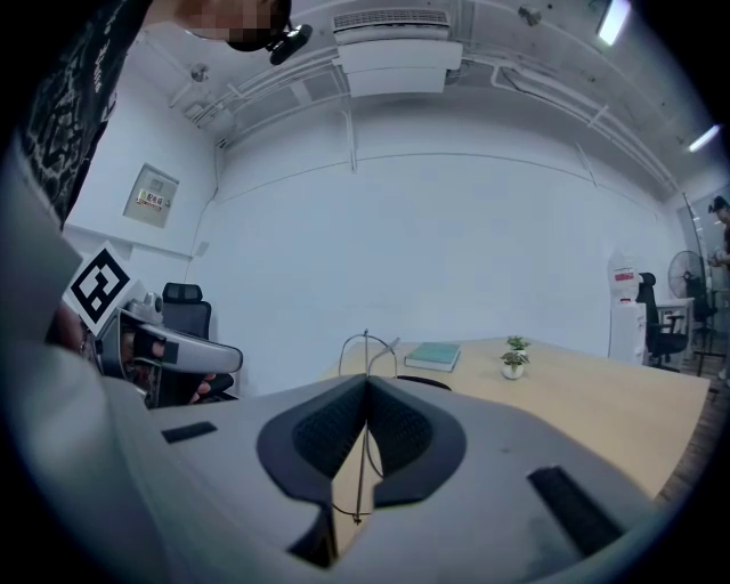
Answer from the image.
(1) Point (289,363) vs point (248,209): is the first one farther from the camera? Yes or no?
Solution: No.
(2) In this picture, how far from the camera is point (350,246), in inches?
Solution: 46.4 in.
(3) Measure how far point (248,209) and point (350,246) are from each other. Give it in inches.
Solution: 47.2 in.
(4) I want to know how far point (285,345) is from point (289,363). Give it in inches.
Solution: 5.7 in.
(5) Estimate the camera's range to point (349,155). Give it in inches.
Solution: 49.7 in.
